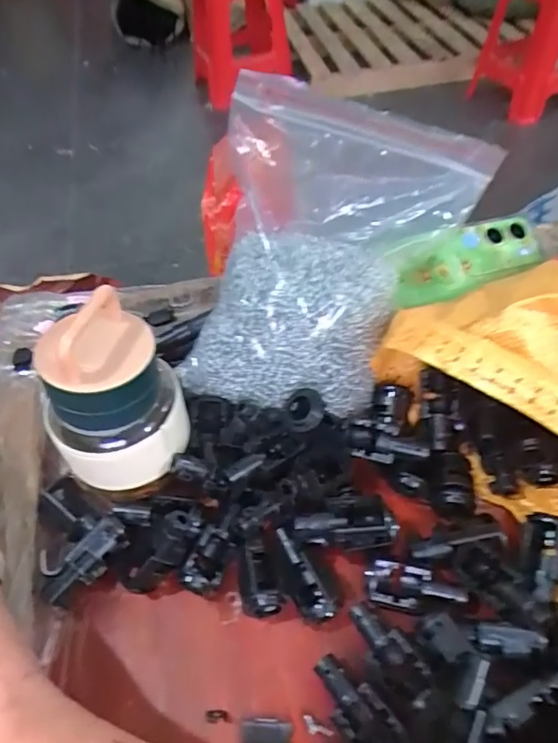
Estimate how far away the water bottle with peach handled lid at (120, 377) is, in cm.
29.2
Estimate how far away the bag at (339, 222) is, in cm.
32.3
